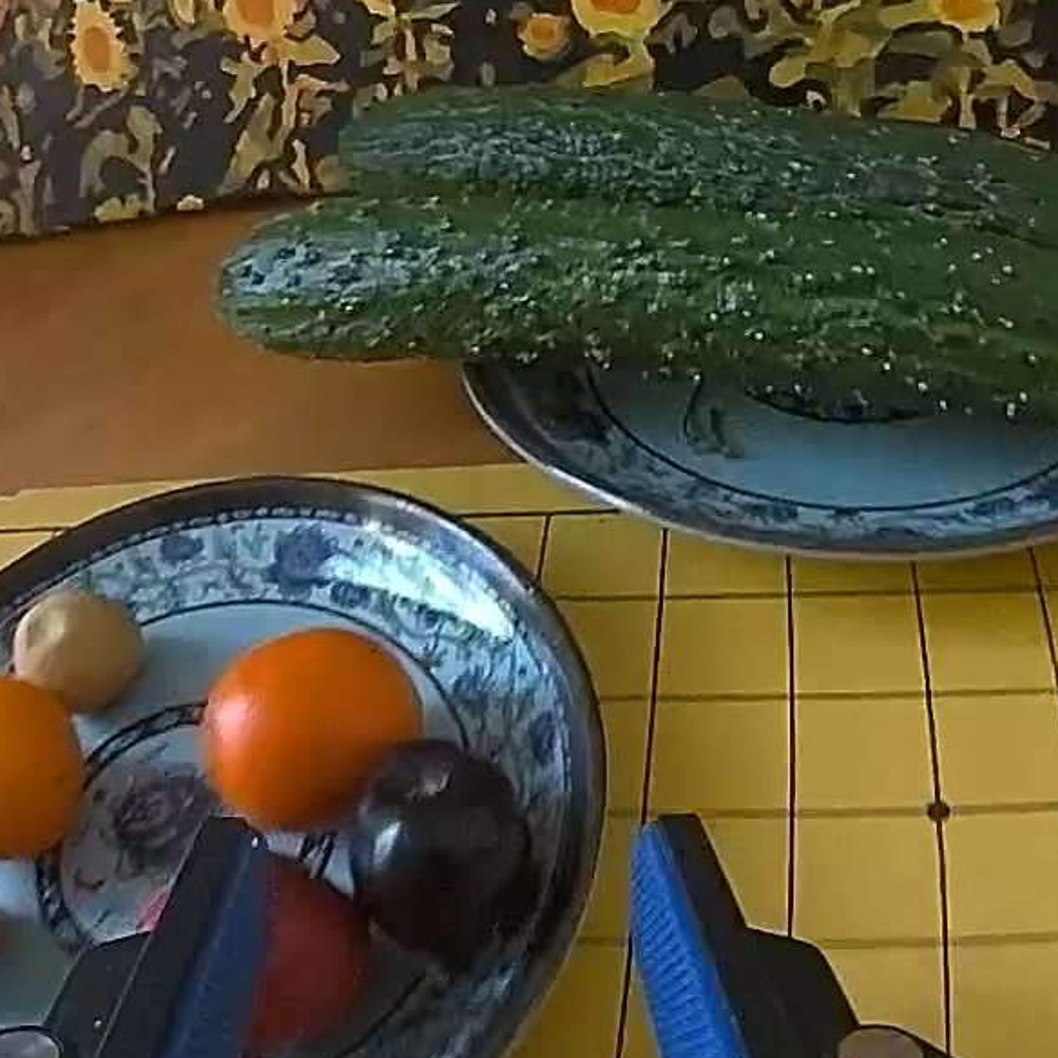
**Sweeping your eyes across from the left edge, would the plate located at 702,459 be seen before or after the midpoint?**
after

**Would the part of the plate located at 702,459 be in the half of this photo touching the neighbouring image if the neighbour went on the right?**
yes

